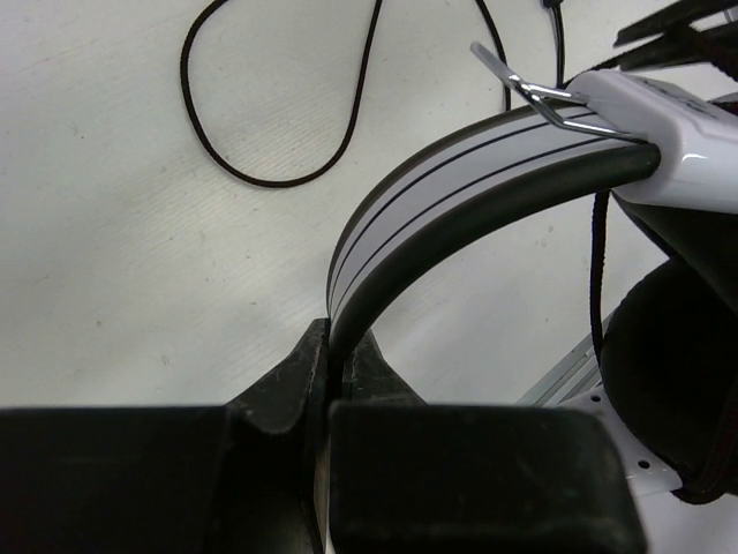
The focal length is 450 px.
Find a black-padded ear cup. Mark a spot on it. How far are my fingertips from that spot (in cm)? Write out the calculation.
Where the fingertips would meet: at (344, 332), depth ~ 14.9 cm
Black-padded ear cup: at (670, 366), depth ~ 17.8 cm
Ahead = object depth - fingertip depth = 17.8 - 14.9 = 2.9 cm
Right of the fingertips ~ 12.9 cm
Down from the fingertips ~ 1.7 cm
Distance = sqrt(ahead**2 + right**2 + down**2) = sqrt(2.9**2 + 12.9**2 + 1.7**2) = 13.3 cm
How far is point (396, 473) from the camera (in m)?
0.031
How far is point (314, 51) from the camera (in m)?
0.324
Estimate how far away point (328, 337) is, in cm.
12.5
